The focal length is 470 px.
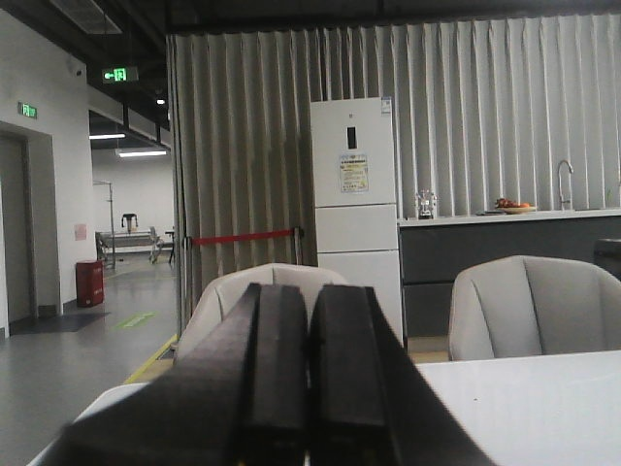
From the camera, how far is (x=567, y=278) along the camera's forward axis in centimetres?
113.1

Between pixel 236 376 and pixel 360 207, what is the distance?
3.197 meters

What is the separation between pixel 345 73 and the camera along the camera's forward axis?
375.4 centimetres

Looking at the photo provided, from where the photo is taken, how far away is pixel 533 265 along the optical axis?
116.5 cm

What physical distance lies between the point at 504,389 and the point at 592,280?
1.694 feet

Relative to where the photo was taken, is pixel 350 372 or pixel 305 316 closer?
pixel 350 372

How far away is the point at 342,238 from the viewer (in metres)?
3.276

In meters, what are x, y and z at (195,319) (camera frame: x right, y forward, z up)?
(-0.272, 1.118, -0.254)

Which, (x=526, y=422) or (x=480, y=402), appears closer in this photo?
(x=526, y=422)

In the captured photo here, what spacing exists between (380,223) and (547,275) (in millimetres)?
2123

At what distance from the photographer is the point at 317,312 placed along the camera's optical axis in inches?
4.18

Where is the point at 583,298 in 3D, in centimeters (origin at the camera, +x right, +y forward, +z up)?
(62.8, 110.7, -20.1)

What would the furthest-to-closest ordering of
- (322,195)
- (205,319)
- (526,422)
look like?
(322,195), (205,319), (526,422)

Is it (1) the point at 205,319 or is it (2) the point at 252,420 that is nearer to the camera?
(2) the point at 252,420

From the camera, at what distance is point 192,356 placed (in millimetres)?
84

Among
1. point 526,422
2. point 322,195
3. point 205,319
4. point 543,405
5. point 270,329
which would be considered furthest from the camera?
point 322,195

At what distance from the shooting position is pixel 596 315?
108.9 cm

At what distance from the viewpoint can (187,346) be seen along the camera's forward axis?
106.1 cm

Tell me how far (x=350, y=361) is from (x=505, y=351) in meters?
1.122

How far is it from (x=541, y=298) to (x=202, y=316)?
0.803 m

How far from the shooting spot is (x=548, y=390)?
0.740 m

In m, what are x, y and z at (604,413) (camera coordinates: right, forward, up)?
(0.395, 0.647, -0.273)

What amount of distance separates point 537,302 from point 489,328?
5.62 inches
